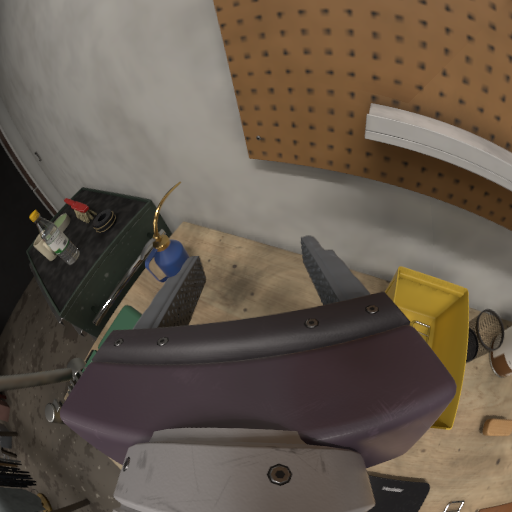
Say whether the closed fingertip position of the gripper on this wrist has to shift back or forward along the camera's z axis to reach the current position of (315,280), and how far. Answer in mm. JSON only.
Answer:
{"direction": "back", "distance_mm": 46}

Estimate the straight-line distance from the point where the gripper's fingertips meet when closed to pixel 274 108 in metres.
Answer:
0.211

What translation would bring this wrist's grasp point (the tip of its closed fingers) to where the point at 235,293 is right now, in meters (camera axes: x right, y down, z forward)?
(-0.041, 0.079, 0.302)

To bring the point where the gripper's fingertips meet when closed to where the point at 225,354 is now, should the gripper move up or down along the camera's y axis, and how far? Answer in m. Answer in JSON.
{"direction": "down", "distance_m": 0.026}

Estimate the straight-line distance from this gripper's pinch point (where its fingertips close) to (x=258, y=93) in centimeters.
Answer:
22.4

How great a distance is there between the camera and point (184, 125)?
365mm

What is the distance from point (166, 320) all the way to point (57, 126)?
3.439 ft

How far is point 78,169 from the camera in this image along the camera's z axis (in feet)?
2.523

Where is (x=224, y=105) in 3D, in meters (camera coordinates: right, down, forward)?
(-0.050, -0.238, 0.300)

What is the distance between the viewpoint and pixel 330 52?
16.3cm

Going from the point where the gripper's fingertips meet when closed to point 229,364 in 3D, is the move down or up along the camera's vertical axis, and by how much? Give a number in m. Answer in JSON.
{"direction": "down", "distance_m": 0.027}

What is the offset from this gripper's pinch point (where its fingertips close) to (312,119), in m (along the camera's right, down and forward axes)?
(0.075, -0.176, 0.058)

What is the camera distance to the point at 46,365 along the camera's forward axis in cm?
130.1

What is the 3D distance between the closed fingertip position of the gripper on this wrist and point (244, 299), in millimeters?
304

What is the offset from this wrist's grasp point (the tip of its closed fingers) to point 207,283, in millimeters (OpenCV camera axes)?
(-109, 61, 329)

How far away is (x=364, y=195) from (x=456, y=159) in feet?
0.677

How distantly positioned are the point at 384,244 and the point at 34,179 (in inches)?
87.76

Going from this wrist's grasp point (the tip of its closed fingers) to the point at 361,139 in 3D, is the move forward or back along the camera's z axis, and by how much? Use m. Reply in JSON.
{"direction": "forward", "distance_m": 0.047}

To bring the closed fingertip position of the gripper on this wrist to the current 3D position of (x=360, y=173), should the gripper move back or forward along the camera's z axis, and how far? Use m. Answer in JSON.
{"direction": "forward", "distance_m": 0.086}

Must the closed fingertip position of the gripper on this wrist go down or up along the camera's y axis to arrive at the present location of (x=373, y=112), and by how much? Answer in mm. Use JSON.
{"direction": "up", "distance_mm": 144}
